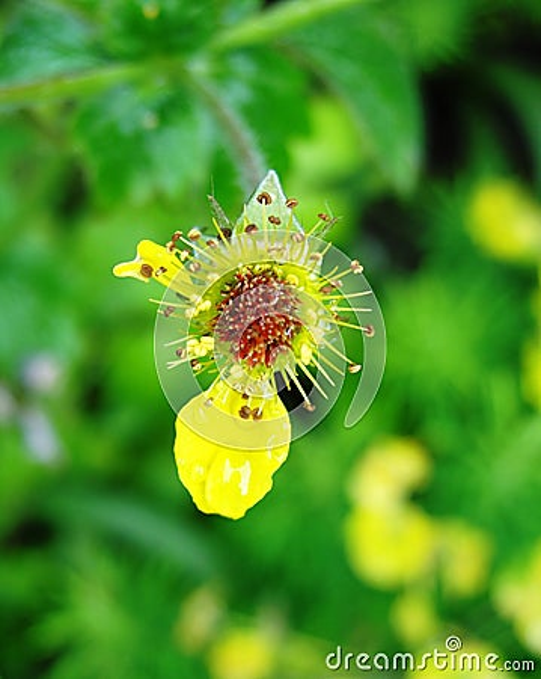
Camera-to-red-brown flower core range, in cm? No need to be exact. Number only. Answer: 7
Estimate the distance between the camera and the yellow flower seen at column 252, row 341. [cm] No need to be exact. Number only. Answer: 7
